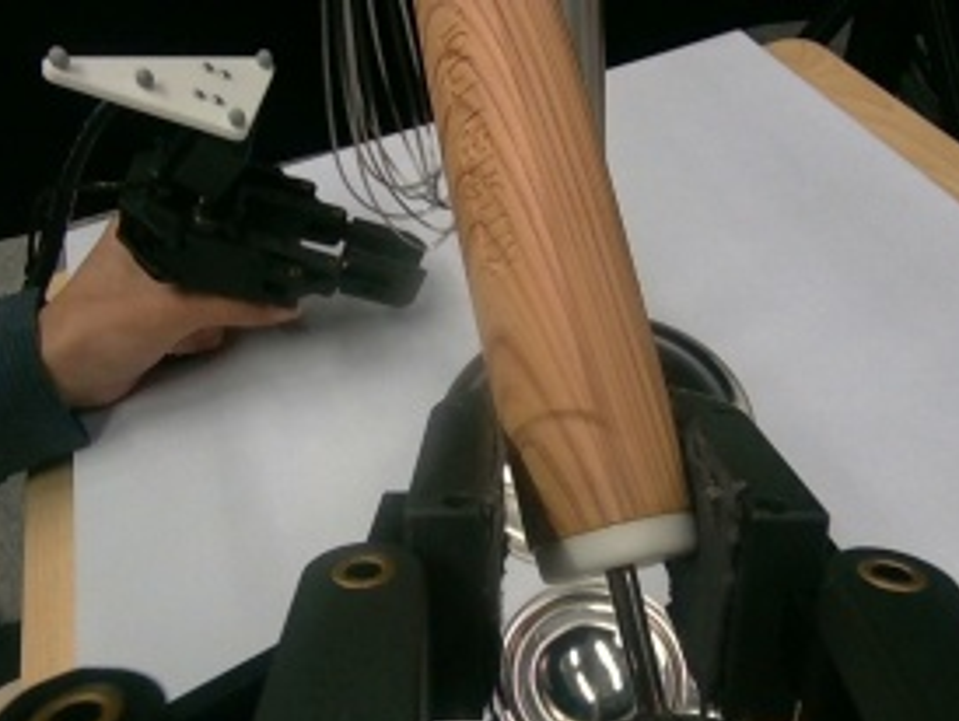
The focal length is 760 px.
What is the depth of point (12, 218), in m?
1.277
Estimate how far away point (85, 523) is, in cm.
36.0
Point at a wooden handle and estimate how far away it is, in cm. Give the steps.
Location: (554, 292)
Endpoints: (471, 276), (624, 238)
Span in the image = sqrt((624 - 471)^2 + (276 - 238)^2) = 158 px
Actual span: about 2.2 cm
Depth = focal length * actual span / span in the image = 760 * 2.2 / 158 = 10.6 cm
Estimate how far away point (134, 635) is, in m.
0.322
